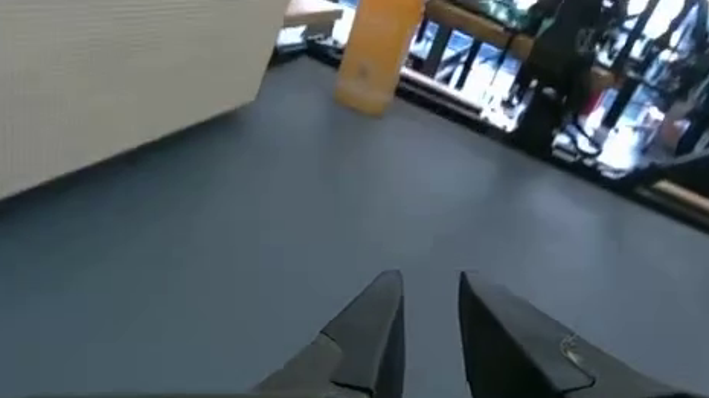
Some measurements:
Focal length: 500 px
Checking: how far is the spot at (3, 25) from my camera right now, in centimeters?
23.2 cm.
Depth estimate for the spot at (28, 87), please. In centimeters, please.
26.4 cm.
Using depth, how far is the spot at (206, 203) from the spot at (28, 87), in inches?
6.0 in.
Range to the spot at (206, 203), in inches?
15.5 in.
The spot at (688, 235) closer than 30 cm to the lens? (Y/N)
N.
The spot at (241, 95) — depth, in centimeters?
48.5 cm.
